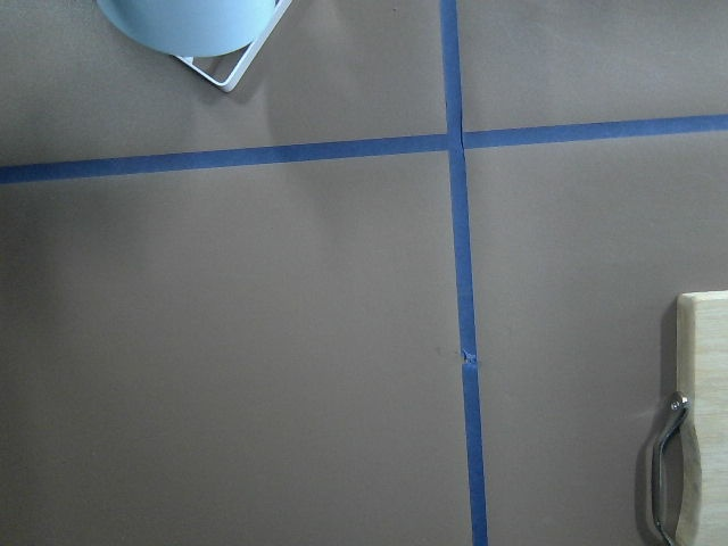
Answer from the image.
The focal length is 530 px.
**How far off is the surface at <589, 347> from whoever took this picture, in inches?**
That's 13.0 inches.

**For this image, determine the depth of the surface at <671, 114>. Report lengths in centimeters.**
Somewhere near 31.9 centimeters.

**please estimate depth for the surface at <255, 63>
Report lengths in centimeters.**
The camera is 30.8 centimeters from the surface at <255, 63>.

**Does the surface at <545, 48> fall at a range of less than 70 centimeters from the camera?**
Yes.

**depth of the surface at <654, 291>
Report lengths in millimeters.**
It's about 328 millimeters away.

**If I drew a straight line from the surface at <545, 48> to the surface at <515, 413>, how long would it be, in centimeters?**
It comes to 22.2 centimeters.

